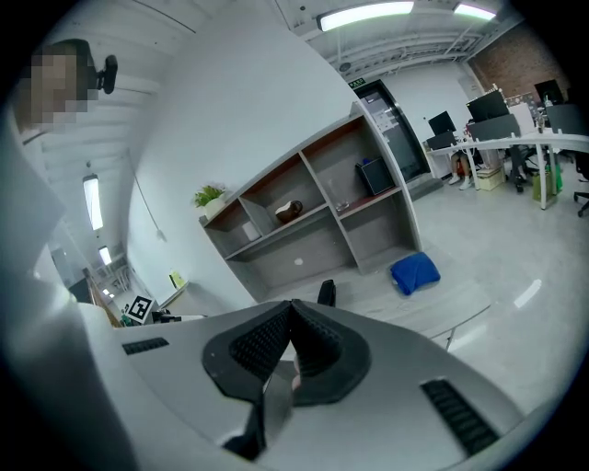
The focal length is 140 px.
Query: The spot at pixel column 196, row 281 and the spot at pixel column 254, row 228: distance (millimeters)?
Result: 1179 millimeters
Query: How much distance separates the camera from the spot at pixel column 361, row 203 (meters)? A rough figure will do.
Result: 0.48 meters
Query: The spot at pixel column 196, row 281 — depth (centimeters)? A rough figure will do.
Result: 125 centimeters
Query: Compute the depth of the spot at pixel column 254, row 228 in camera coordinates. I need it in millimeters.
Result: 636 millimeters
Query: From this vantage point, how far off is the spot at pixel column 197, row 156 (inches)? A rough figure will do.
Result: 28 inches
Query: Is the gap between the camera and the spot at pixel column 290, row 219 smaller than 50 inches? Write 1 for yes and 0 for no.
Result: 1
